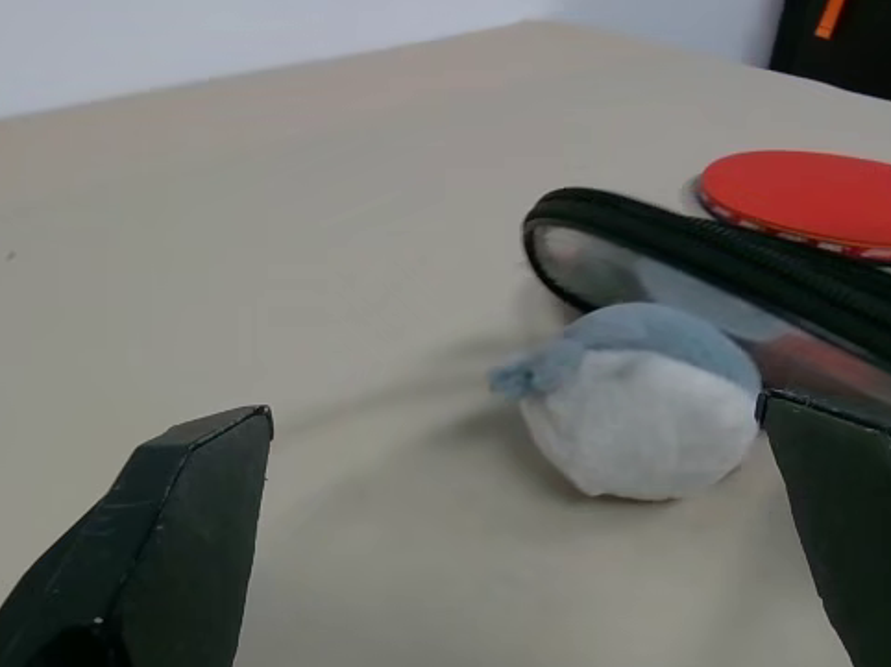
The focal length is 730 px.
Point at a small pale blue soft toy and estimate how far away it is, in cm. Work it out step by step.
Location: (636, 401)
Edges: (552, 459), (738, 346)
Apparent size = sqrt((738 - 552)^2 + (459 - 346)^2) = 218 px
True size ≈ 6.8 cm
Depth = focal length * true size / apparent size = 730 * 6.8 / 218 = 22.8 cm
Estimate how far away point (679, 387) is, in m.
0.219
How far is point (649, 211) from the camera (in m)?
0.211
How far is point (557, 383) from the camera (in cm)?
22.4
